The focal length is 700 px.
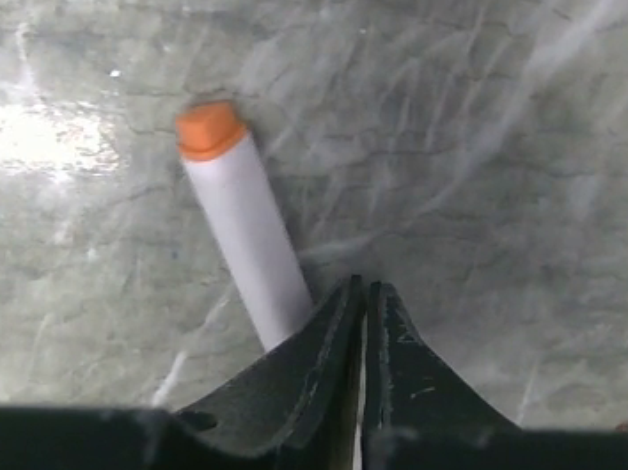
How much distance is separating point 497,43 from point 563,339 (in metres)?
0.077

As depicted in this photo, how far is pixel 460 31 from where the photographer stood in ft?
0.423

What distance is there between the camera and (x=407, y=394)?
86 mm

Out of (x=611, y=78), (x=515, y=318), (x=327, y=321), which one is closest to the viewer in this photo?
(x=327, y=321)

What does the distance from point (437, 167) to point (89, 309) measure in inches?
3.03

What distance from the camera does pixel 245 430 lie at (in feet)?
0.243

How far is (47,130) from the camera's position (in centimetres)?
13.0

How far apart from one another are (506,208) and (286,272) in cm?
4.9

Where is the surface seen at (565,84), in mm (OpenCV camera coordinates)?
(51, -31, 136)

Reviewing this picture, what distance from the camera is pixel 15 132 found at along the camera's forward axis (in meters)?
0.130

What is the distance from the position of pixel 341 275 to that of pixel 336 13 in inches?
2.18

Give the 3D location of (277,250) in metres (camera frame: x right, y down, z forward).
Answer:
(-0.007, 0.003, 0.140)

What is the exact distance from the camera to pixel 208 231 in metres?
0.143

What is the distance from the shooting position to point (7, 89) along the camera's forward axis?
0.127 meters

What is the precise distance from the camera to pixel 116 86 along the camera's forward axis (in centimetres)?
12.8

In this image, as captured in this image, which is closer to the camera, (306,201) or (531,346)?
(306,201)

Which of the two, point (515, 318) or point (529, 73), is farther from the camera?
point (515, 318)

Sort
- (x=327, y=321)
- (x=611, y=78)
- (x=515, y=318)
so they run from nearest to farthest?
(x=327, y=321) < (x=611, y=78) < (x=515, y=318)

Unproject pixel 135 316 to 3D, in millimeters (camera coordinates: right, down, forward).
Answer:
(-37, 17, 150)

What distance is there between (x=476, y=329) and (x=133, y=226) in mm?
80

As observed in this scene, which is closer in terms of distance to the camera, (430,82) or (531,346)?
(430,82)

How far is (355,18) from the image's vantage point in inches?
4.97

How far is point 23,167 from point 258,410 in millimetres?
77
